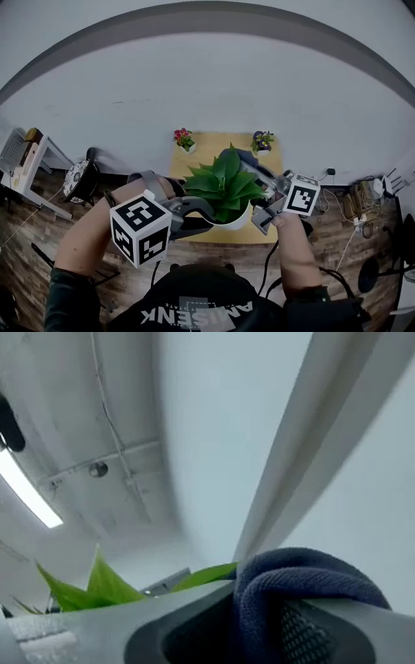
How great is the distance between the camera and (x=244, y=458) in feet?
2.184

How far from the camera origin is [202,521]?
162.9 cm

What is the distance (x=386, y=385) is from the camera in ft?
0.866

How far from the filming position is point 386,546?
0.394 m

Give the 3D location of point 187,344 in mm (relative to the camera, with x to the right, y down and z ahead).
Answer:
(-129, -704, 760)

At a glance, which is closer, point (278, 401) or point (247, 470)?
point (278, 401)

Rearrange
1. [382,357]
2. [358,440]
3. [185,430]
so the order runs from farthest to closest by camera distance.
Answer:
[185,430] > [358,440] > [382,357]

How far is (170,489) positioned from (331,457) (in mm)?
2283

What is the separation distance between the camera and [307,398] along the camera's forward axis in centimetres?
40.2

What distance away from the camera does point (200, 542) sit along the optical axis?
212.6 centimetres

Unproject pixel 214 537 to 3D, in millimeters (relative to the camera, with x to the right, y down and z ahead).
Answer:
(48, 302, 1472)

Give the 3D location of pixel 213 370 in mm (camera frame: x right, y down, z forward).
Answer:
(1, -473, 643)

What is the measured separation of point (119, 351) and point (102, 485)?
4.996 ft

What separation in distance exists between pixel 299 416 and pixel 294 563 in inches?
18.97

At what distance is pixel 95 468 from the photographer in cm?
188.8

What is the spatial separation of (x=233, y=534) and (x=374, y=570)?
729 millimetres

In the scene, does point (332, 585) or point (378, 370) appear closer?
point (332, 585)

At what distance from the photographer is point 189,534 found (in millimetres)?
2622

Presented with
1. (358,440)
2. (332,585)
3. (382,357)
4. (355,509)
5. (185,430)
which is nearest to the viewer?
(332,585)

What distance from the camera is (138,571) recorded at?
2994 mm

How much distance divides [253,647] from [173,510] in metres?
2.919

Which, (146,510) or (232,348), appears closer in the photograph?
(232,348)

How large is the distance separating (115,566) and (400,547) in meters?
3.545
